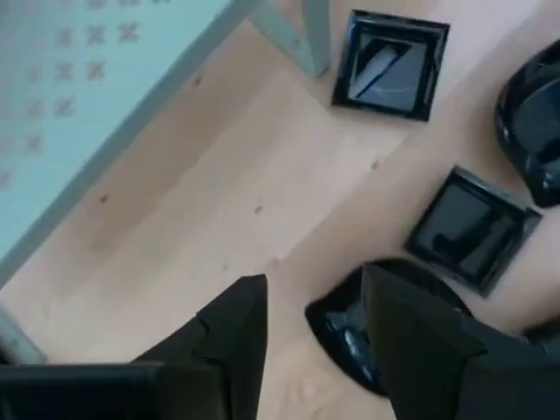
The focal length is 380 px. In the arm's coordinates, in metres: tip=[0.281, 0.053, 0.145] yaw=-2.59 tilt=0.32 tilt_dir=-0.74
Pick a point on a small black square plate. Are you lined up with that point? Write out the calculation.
Small black square plate: at (393, 47)
Going straight down, the gripper lands at: (311, 233)
Offset right in the picture ≈ 0.052 m
Offset up in the picture ≈ 0.118 m
Picture right, in the arm's axes = (cos(yaw), sin(yaw)) = (cos(-2.59), sin(-2.59)) = (-0.852, -0.524)
Picture up, in the arm's axes = (-sin(yaw), cos(yaw)) = (0.524, -0.852)
Move = offset right × picture right + offset up × picture up = 0.052 × (-0.852, -0.524) + 0.118 × (0.524, -0.852) = (0.018, -0.128) m
Target = tip + move = (0.281, 0.053) + (0.018, -0.128) = (0.299, -0.075) m
Distance to move = √(0.018² + (-0.128)²) = 0.129 m
Lined up (within 0.02 m)? 0.129 ≥ 0.02, so no
